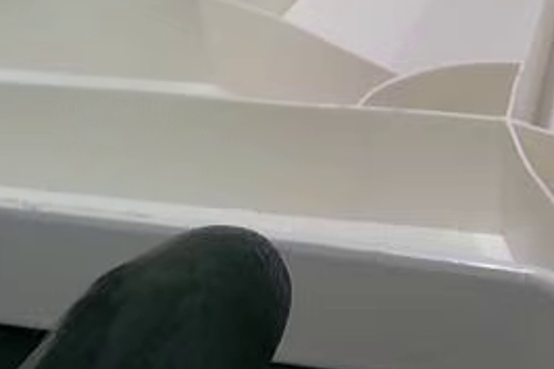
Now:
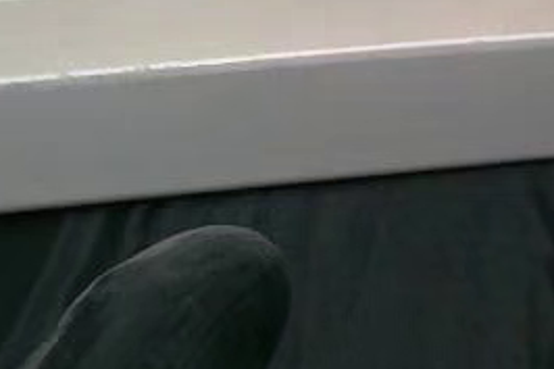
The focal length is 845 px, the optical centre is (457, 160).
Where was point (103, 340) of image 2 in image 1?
on the gripper
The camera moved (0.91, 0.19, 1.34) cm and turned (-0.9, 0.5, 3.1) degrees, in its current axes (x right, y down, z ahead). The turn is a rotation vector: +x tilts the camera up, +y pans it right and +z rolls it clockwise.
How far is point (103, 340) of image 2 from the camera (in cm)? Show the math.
In image 1: it moves with the camera, so can't triangulate
Depth ≈ 6.9 cm
